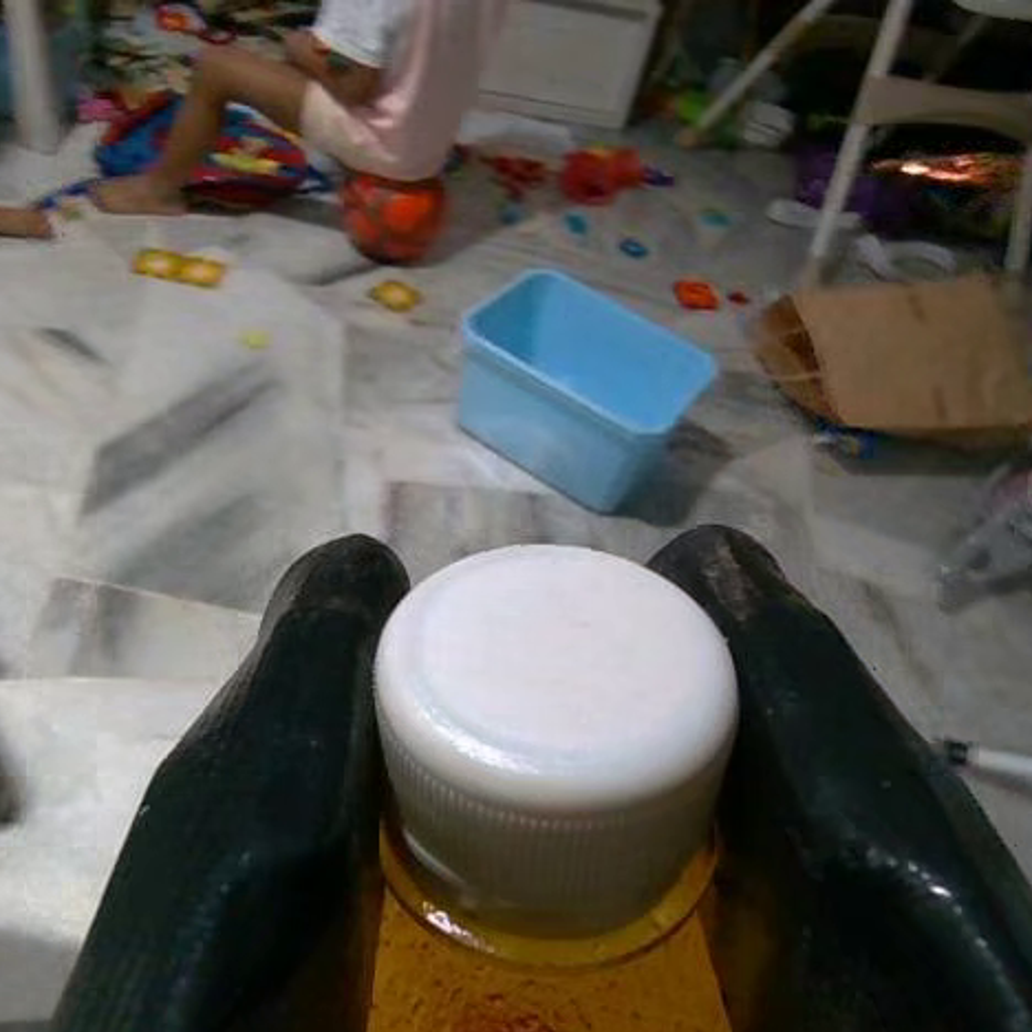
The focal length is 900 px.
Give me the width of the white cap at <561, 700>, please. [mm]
25 mm
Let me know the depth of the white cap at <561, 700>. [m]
0.062 m
